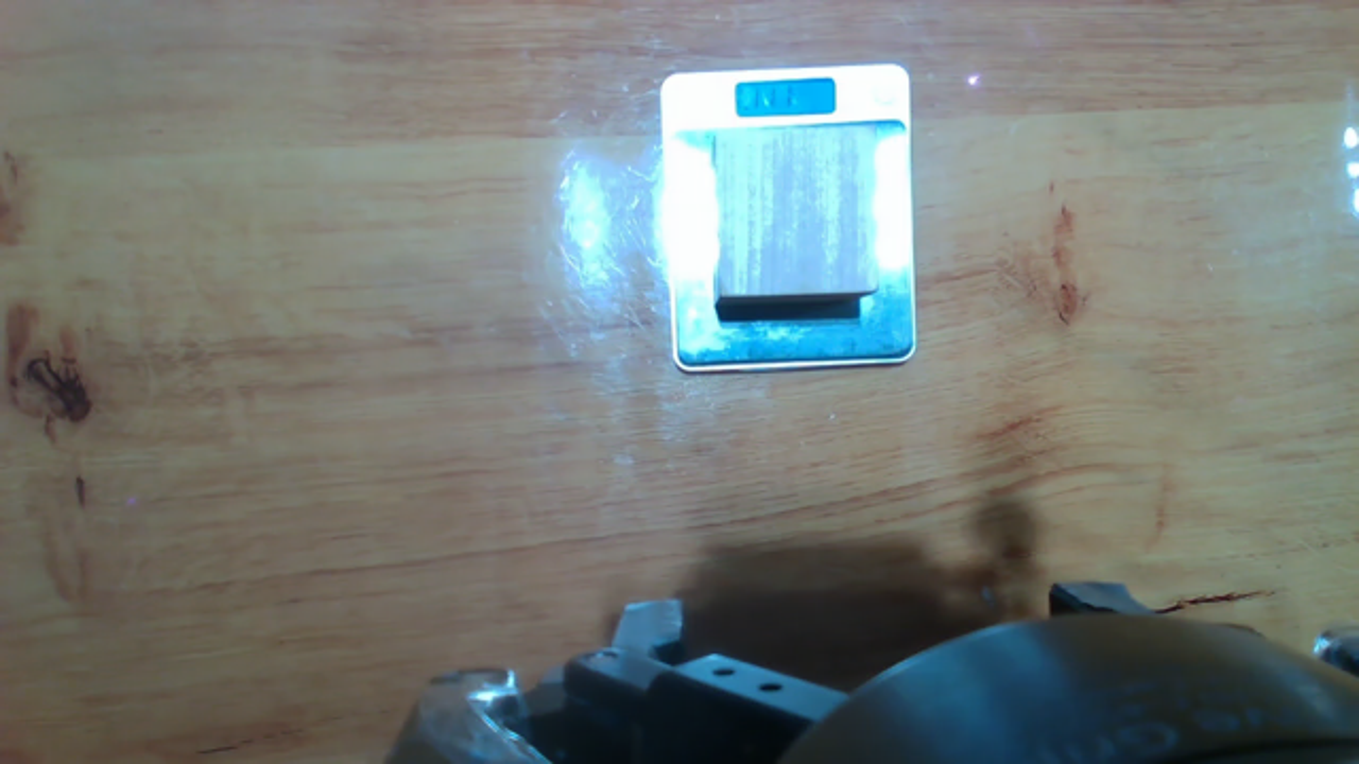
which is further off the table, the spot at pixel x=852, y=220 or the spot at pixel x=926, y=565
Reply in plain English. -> The one that's higher is the spot at pixel x=852, y=220.
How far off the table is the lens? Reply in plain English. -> The camera is 0.427 m above the table.
